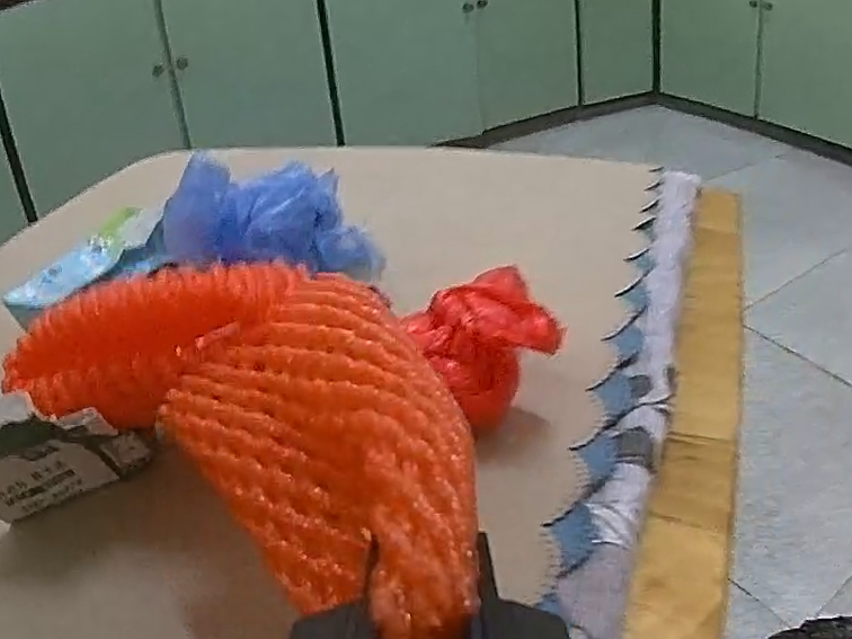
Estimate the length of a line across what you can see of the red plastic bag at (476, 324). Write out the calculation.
Real span ≈ 4.5 cm
Endpoints: (448, 289), (520, 381)
Span in the image = √((520 - 448)² + (381 - 289)²) = 117 px
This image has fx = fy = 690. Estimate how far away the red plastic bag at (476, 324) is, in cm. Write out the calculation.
Depth = focal length · real span / span in the image = 690 · 4.5 / 117 = 26.5 cm
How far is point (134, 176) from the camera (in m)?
0.600
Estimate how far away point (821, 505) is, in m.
0.827
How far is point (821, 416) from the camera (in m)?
0.968
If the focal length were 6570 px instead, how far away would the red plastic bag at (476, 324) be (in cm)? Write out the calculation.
Depth = focal length · real span / span in the image = 6570 · 4.5 / 117 = 252.7 cm
